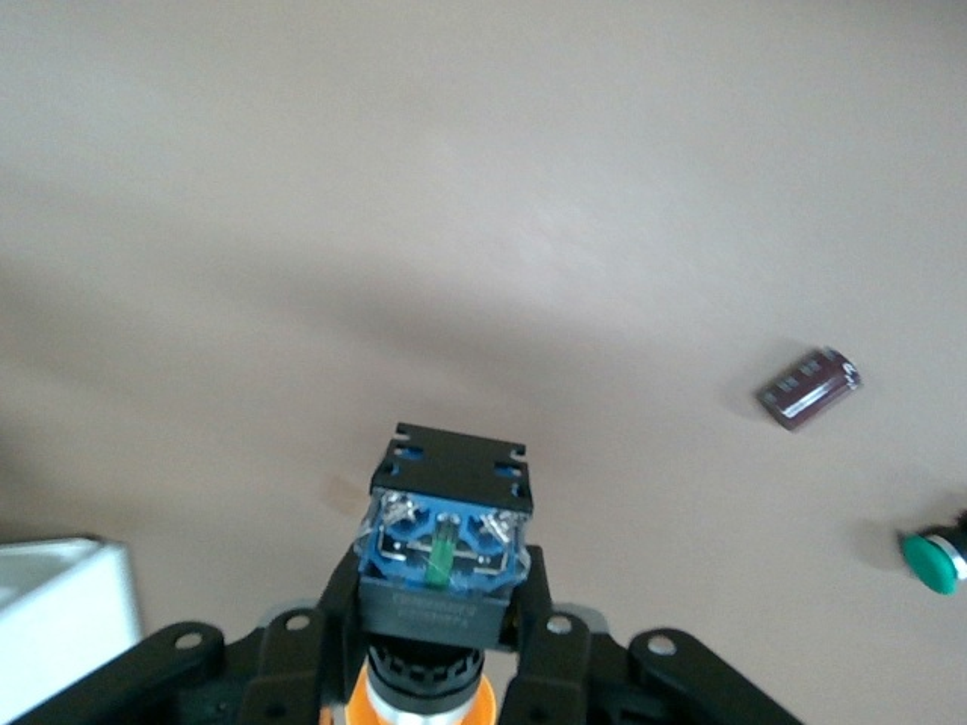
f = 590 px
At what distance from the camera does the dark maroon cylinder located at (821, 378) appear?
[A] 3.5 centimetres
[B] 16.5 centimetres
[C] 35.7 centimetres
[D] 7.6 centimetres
C

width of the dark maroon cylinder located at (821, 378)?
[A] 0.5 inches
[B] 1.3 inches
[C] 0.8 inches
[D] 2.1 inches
B

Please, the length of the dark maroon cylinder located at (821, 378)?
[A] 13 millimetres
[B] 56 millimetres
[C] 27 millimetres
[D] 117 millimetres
B

